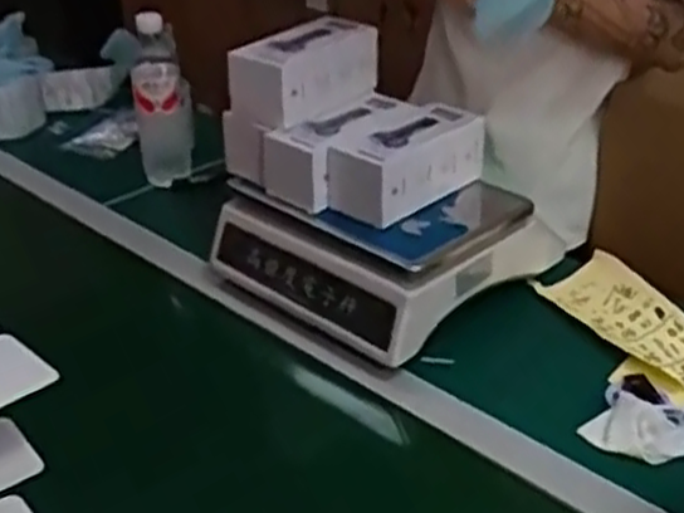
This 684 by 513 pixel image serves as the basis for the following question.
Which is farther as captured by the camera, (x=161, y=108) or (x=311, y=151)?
(x=161, y=108)

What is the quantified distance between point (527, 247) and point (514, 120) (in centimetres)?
15.4

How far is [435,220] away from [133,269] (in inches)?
18.25

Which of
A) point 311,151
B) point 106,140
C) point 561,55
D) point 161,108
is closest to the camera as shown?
point 311,151

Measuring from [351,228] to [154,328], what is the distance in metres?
0.447

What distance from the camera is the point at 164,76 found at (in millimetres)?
1157

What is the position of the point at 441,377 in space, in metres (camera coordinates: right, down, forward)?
(0.100, 0.122, 0.936)

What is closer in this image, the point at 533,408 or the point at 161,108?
the point at 533,408

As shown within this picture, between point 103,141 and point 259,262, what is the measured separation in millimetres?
496

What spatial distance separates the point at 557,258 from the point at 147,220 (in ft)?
1.873

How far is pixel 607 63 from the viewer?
1017 mm

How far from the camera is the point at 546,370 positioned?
967 mm

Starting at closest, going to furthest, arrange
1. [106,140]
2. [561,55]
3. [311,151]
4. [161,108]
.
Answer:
[311,151]
[561,55]
[161,108]
[106,140]

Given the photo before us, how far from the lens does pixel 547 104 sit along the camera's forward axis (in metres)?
1.031

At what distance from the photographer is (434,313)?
89.1 centimetres

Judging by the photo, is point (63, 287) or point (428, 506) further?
point (63, 287)

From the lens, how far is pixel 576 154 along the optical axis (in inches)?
42.39

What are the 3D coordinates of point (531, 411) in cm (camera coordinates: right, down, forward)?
(19.7, 16.2, 97.0)

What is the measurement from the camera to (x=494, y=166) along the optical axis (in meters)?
1.186

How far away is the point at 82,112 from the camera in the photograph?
1439 mm

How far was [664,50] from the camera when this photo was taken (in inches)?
38.74

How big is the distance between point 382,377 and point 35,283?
1.954ft

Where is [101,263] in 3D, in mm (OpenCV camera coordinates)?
(-311, 9, 1227)
